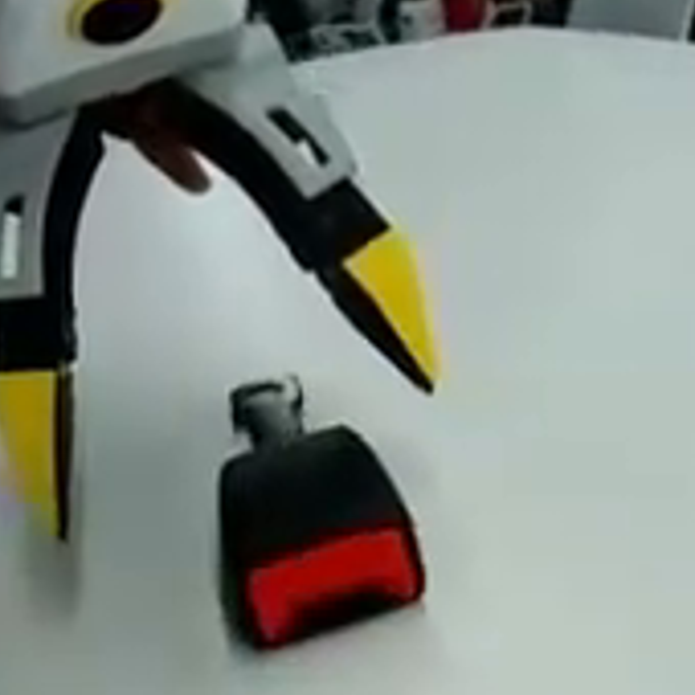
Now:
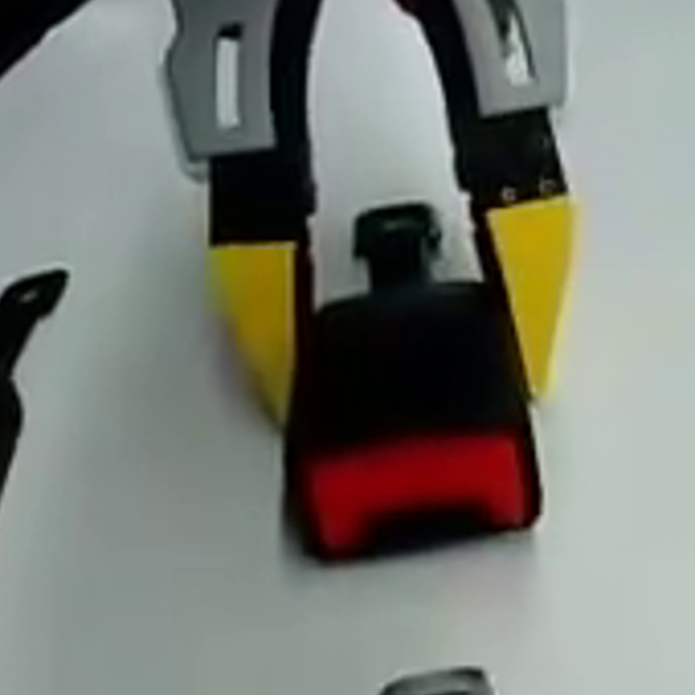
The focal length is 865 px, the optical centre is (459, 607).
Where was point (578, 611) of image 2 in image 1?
[478, 652]
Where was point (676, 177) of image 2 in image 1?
[488, 319]
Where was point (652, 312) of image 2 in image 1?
[488, 428]
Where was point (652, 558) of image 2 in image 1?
[526, 603]
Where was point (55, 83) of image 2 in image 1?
out of view
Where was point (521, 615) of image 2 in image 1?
[434, 664]
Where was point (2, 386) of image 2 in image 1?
out of view
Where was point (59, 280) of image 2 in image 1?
out of view
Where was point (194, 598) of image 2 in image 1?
out of view
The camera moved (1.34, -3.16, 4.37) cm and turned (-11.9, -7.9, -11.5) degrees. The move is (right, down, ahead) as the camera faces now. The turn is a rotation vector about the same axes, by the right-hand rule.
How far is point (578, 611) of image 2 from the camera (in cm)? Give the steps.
Match in image 1: (478, 652)
Lens distortion: small
Without the rotation = (478, 652) rotated by (11.9, 7.9, 11.5) degrees = (608, 487)
Disparity in y = 487 - 611 = -124 px
Pixels from centre = 487 - 607 = -120 px
Depth = (focal length * move down - pixels from centre * move ahead) / disparity = (865 * (-3.16) - (-120) * 4.37) / (-124) = (-2733.4 - (-524.4)) / (-124) = -2209 / (-124) = 17.8 cm
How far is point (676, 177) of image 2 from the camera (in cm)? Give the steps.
Match in image 1: (488, 319)
Lens distortion: too large to triangulate
Depth: about 29.3 cm
